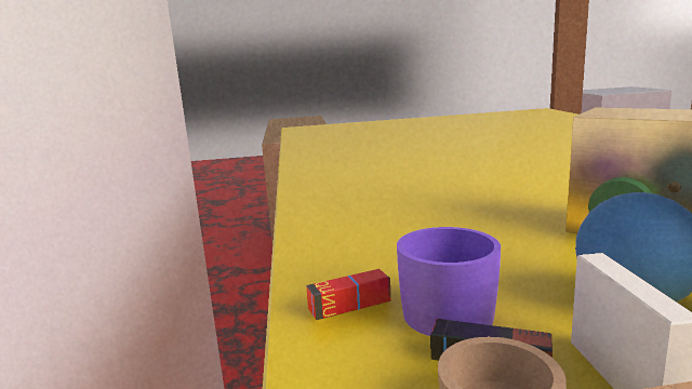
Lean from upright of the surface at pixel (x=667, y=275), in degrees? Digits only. 0
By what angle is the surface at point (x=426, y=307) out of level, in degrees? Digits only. 86
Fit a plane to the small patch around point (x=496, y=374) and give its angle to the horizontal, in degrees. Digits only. 77
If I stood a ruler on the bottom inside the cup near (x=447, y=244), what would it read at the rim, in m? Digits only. 0.041
